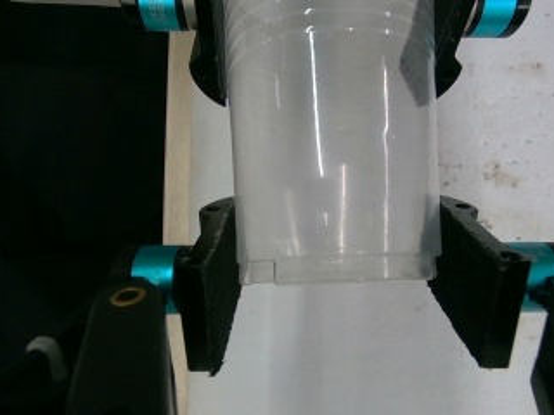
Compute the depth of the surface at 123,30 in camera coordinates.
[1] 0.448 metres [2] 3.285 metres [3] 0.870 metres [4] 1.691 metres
1
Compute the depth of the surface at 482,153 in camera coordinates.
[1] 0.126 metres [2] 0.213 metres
2
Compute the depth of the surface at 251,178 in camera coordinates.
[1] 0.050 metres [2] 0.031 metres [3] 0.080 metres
3
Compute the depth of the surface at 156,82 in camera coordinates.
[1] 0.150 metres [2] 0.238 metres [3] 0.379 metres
3
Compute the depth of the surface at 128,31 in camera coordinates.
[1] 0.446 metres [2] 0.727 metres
1
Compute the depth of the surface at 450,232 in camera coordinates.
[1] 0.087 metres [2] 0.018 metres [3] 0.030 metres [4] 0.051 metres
1
